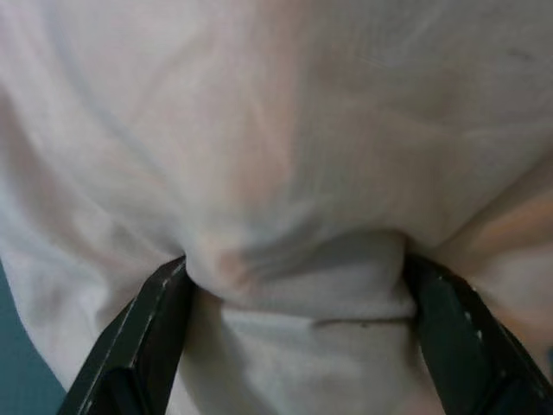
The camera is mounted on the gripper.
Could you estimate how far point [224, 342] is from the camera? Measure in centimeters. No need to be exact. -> 9
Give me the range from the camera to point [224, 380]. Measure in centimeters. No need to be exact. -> 9
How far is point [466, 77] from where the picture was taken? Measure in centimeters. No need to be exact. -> 6
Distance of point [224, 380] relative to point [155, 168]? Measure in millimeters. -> 60
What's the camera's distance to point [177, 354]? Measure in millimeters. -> 89
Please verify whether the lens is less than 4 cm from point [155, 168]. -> nope
